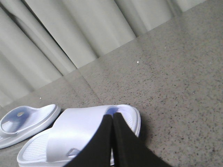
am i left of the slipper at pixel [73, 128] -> Nope
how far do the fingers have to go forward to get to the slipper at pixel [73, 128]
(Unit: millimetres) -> 100
